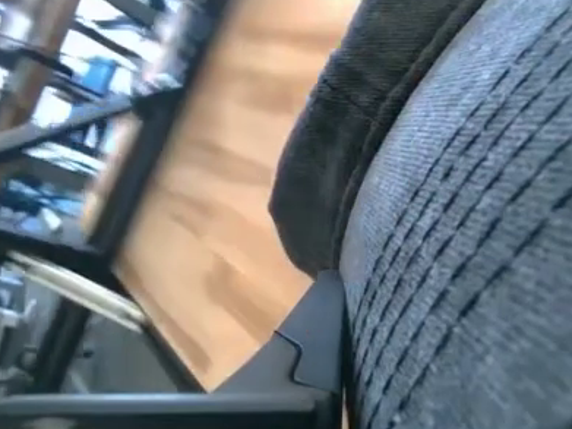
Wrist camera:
### Note to self: check how much farther the spot at column 41, row 8 is from the camera than the spot at column 81, row 360.
Approx. 29 in.

### What's the difference between how far the spot at column 43, row 387 is and how far the spot at column 242, row 179 is from the camera?
Approx. 6 in.

### Measure the spot at column 242, row 179 to the spot at column 243, row 81, straight line.
Approx. 4 in.

